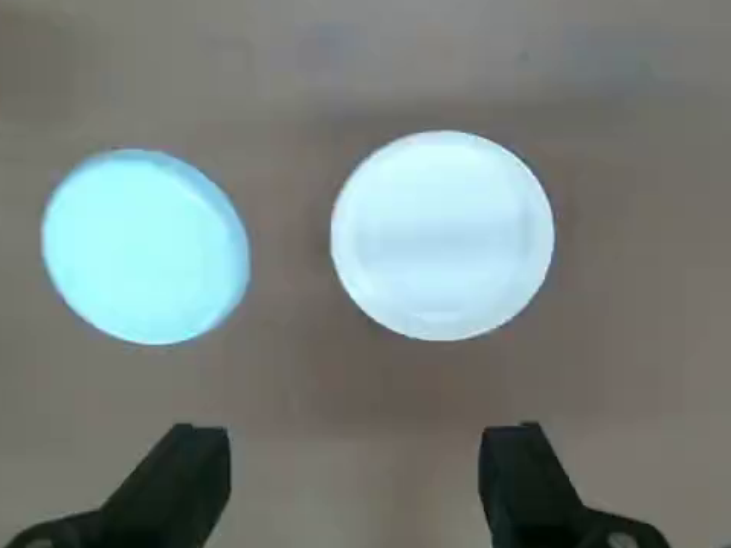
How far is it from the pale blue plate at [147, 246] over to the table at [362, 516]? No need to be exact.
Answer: roughly 36cm
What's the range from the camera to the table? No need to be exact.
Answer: roughly 62cm
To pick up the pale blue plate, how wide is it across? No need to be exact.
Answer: roughly 18cm
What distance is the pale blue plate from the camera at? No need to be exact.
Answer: roughly 49cm
